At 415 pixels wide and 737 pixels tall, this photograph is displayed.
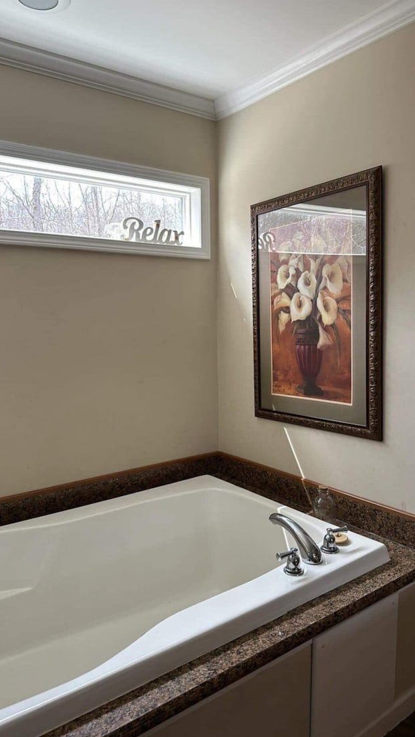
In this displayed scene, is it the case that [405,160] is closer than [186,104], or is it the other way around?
[405,160]

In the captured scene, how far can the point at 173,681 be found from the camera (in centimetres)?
130

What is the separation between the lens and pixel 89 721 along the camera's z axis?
1.19 metres

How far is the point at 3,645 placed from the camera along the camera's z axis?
1.97 m

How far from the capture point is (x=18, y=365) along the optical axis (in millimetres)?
2257

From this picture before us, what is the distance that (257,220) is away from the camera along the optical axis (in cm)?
259

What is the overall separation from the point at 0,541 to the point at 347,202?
6.35 feet

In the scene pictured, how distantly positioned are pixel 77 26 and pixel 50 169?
57 cm

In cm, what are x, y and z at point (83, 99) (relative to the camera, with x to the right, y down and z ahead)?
(-56, -121, 237)

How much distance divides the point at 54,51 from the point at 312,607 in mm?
2354

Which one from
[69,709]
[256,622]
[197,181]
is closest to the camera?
[69,709]

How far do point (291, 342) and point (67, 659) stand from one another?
1.59m

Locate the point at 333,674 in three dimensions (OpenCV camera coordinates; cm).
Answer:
(38, 93, 161)

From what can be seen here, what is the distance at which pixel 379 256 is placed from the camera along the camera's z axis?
203 centimetres

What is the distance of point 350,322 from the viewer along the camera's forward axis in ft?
7.10

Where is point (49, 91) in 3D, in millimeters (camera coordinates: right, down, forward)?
(-685, -1201, 2271)

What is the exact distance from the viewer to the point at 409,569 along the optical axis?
185 centimetres

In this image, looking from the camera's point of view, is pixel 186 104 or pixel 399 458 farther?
pixel 186 104

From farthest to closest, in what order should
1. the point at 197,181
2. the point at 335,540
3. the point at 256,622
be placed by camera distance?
the point at 197,181 > the point at 335,540 > the point at 256,622

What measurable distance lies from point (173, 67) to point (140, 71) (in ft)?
0.53

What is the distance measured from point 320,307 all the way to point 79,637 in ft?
5.49

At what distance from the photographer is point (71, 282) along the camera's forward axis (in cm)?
238

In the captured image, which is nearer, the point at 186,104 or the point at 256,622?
the point at 256,622
